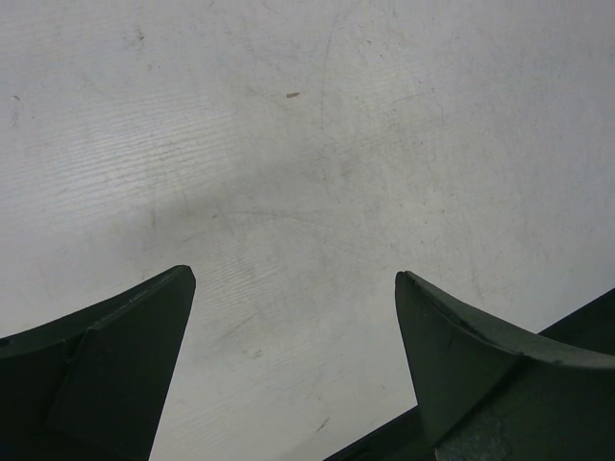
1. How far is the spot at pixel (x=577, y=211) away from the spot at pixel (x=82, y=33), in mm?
544 millimeters
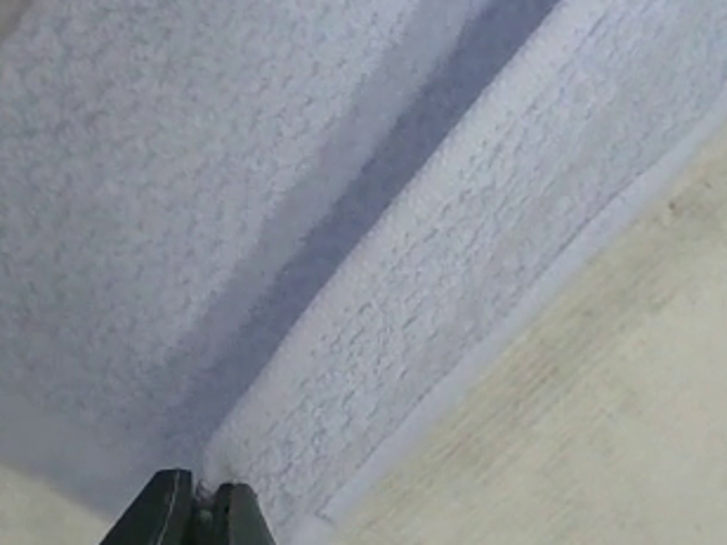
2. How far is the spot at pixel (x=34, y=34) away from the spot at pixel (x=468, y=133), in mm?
79 millimeters
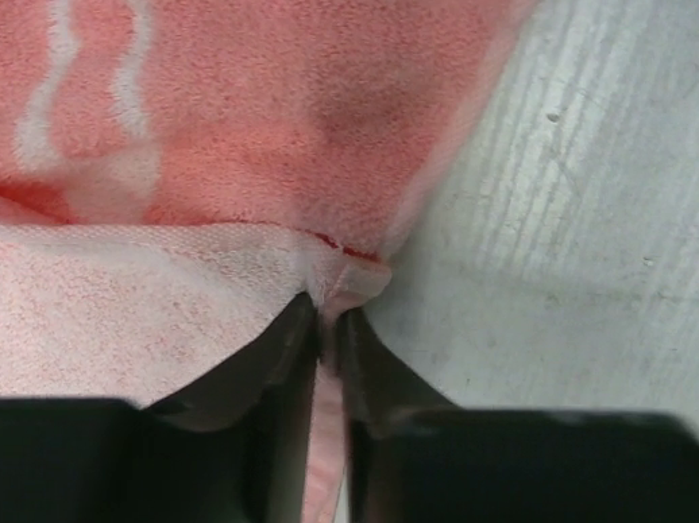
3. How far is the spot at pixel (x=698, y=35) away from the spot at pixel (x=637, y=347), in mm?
80 millimeters
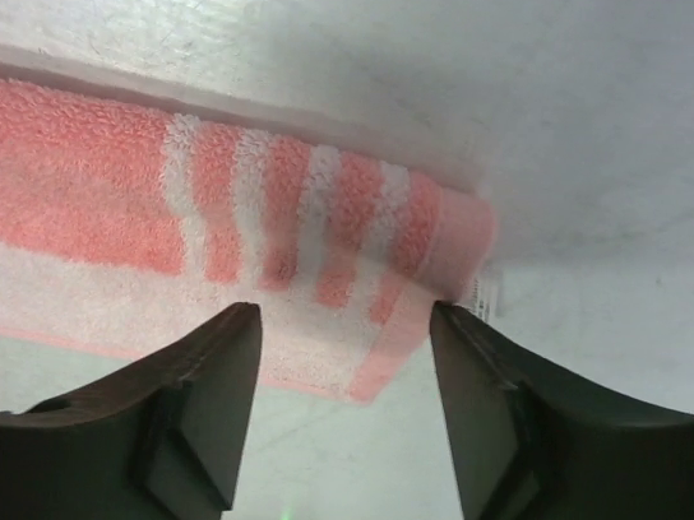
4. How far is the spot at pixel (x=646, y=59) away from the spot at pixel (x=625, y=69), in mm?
5 millimeters
